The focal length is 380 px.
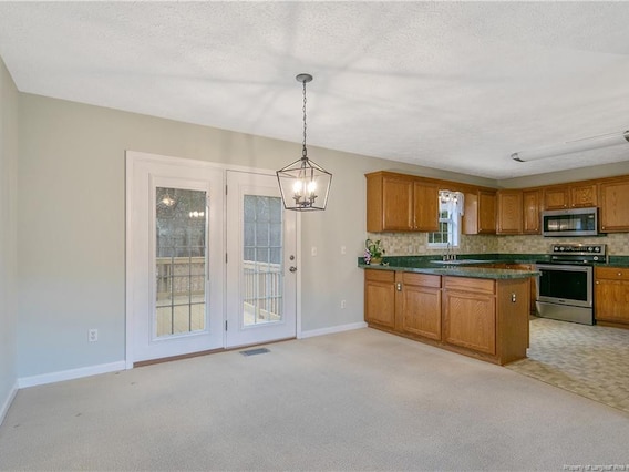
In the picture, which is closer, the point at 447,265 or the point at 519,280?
the point at 519,280

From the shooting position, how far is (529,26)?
212cm

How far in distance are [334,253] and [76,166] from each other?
2.98 meters

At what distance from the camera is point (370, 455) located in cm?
212

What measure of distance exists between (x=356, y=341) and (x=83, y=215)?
3116 millimetres

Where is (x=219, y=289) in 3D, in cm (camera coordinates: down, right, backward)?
(58, -102, -415)

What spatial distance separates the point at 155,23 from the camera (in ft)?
7.21

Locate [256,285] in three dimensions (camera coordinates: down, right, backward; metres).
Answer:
(0.57, -0.67, -4.43)

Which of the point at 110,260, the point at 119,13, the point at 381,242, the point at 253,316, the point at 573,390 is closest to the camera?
the point at 119,13

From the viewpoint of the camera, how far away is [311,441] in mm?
2295

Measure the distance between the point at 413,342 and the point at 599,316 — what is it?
307 centimetres

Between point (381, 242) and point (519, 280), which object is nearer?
point (519, 280)

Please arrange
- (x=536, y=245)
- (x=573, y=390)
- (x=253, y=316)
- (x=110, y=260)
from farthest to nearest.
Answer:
(x=536, y=245) > (x=253, y=316) > (x=110, y=260) > (x=573, y=390)

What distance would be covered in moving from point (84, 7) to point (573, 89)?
343 centimetres

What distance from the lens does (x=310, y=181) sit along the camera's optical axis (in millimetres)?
3060

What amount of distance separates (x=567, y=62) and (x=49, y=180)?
13.6ft

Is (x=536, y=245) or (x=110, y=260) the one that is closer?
(x=110, y=260)

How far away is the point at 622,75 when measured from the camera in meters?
2.73

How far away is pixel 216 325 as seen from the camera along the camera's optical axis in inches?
163

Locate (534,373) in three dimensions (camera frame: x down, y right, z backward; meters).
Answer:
(1.25, 2.00, -3.38)

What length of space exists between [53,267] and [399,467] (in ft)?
10.3

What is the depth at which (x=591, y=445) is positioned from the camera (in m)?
2.17

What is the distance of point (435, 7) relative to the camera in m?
1.97
